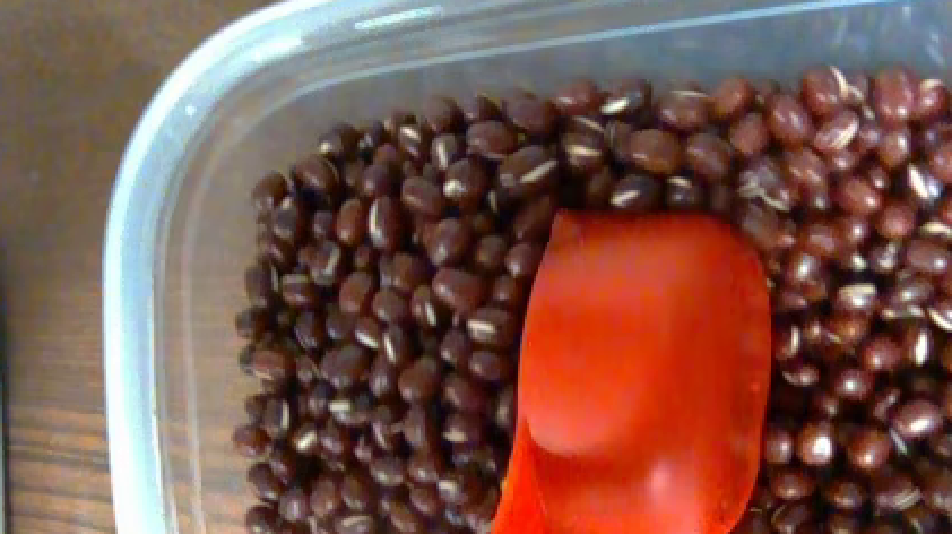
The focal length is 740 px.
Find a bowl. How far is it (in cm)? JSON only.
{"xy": [591, 14], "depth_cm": 15.5}
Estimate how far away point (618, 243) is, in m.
0.107
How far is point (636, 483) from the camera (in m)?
0.100
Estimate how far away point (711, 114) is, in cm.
11.4
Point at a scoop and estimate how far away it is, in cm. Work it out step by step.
Pixel: (645, 322)
Endpoints: (518, 391), (761, 429)
Size in the image = sqrt((761 - 518)^2 + (429 - 391)^2) = 246 px
Real size: about 3.6 cm
Distance from the camera = focal length * real size / size in the image = 740 * 3.6 / 246 = 10.8 cm
